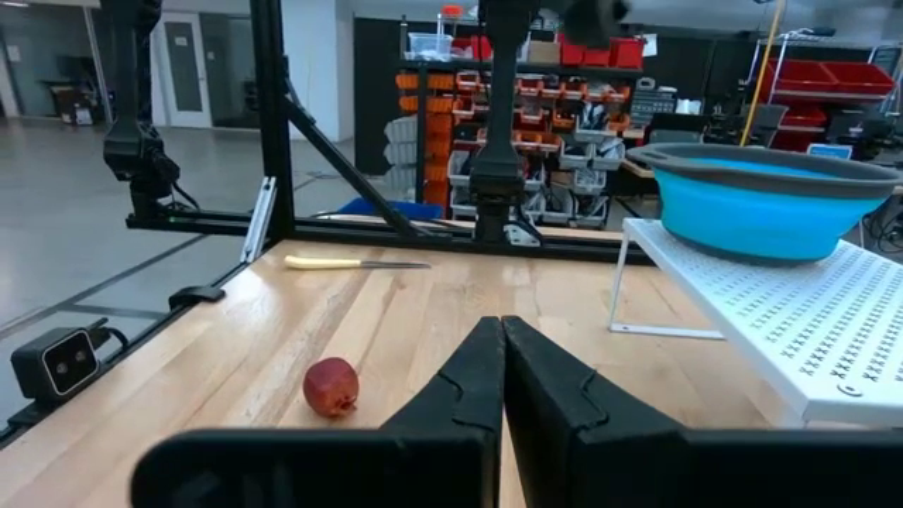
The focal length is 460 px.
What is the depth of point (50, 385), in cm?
36.3
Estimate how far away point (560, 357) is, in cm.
8.1
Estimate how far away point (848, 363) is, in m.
0.240
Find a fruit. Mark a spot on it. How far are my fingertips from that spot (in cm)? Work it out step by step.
Where the fingertips would meet: at (497, 333), depth ~ 10.9 cm
Fruit: at (330, 378), depth ~ 36.6 cm
Forward = object depth - fingertip depth = 36.6 - 10.9 = 25.7 cm
Right of the fingertips ~ -10.9 cm
Down from the fingertips ~ 8.0 cm
Distance = sqrt(forward**2 + right**2 + down**2) = sqrt(25.7**2 + (-10.9)**2 + 8.0**2) = 29.0 cm
